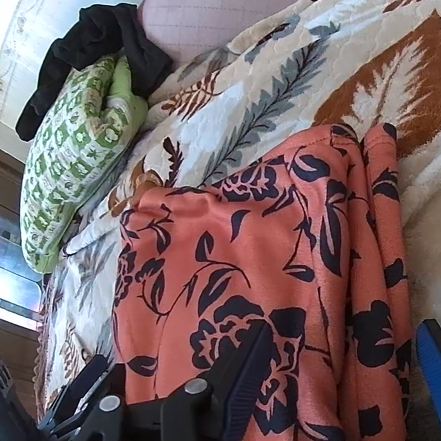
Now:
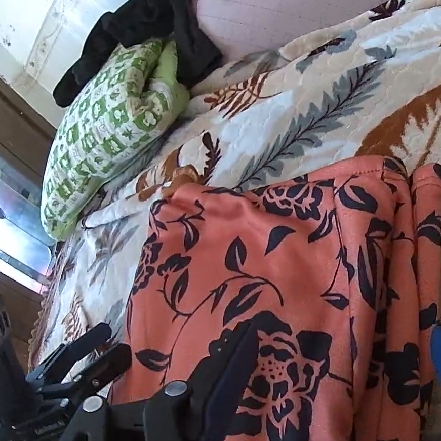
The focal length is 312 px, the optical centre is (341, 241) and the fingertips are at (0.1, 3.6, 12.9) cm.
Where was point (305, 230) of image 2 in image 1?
[259, 208]
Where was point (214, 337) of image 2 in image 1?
[192, 330]
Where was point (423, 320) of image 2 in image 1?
[389, 277]
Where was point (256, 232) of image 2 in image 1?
[222, 223]
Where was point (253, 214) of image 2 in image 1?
[217, 207]
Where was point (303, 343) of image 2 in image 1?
[278, 322]
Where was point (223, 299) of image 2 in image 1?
[195, 291]
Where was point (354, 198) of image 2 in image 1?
[306, 169]
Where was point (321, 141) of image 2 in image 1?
[275, 124]
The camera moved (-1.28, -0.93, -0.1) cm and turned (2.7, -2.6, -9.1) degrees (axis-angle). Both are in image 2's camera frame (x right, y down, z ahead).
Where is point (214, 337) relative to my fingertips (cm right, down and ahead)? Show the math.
Same point in image 1: (192, 330)
Lens distortion: too large to triangulate
Depth by eye ≈ 15.4 cm
Right of the camera ≈ -6.9 cm
Down from the camera ≈ 5.2 cm
From the fingertips = (right, down, depth) - fingertips = (-6.9, 5.2, 15.4) - (0.1, 3.6, 12.9) = (-7.0, 1.6, 2.5) cm
Between the fingers? no
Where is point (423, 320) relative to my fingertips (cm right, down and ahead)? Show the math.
Same point in image 1: (389, 277)
Lens distortion: too large to triangulate
Depth by eye ≈ 13.7 cm
Right of the camera ≈ 3.7 cm
Down from the camera ≈ 3.6 cm
From the fingertips = (right, down, depth) - fingertips = (3.7, 3.6, 13.7) - (0.1, 3.6, 12.9) = (3.6, 0.0, 0.8) cm
Between the fingers? maybe
